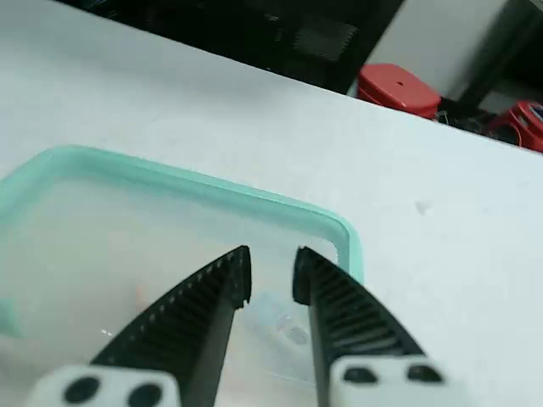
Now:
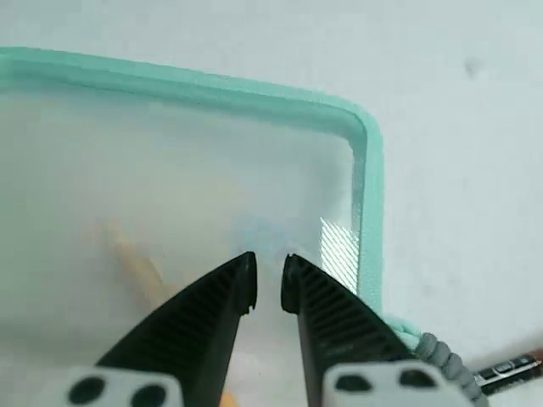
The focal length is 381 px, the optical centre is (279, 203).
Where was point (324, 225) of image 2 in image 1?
hidden
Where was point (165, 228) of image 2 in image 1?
hidden
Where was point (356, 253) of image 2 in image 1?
hidden
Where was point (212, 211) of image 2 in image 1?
hidden
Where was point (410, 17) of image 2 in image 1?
[375, 167]
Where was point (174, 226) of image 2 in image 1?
hidden
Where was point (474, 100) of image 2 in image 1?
[425, 229]
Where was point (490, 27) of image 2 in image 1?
[434, 182]
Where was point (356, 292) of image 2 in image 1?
hidden
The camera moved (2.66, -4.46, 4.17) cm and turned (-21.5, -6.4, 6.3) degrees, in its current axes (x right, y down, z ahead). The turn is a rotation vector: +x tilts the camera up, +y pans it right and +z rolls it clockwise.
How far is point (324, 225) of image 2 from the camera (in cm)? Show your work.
Match in image 1: hidden, so can't triangulate
Depth by eye ≈ 21.1 cm
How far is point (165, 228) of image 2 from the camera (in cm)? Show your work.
Match in image 1: hidden, so can't triangulate
Depth by eye ≈ 19.8 cm
